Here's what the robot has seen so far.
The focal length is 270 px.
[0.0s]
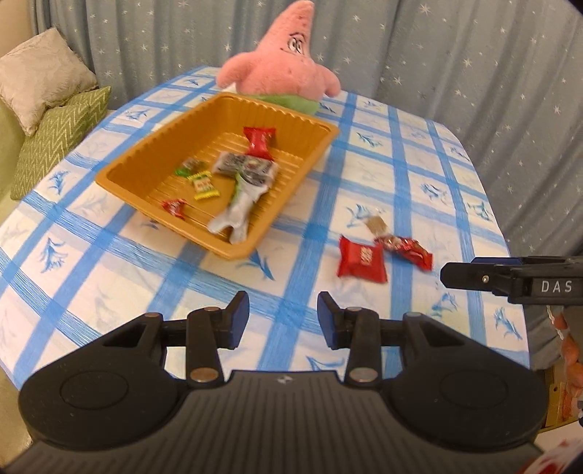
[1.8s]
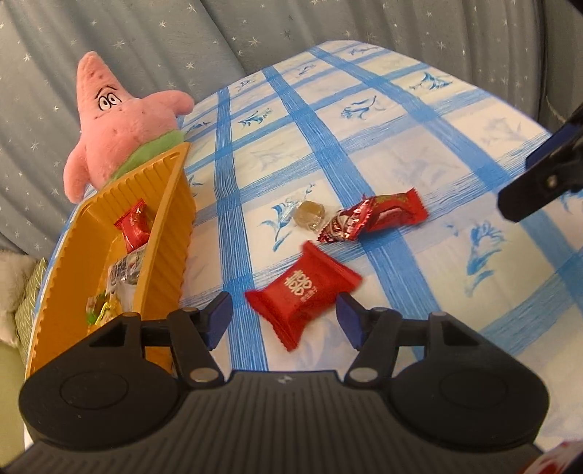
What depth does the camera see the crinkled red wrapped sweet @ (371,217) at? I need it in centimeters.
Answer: 17.9 centimeters
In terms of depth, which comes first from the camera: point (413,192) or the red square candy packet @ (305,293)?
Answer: the red square candy packet @ (305,293)
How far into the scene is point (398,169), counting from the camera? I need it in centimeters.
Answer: 21.8 centimeters
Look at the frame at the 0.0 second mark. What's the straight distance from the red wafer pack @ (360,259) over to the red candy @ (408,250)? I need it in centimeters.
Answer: 7.3 centimeters
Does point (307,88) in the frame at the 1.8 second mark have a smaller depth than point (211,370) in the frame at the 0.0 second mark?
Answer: nope
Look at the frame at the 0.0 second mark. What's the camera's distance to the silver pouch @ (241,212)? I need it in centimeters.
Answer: 30.4 centimeters
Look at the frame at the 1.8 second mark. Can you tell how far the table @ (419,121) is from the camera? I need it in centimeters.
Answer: 24.4 centimeters
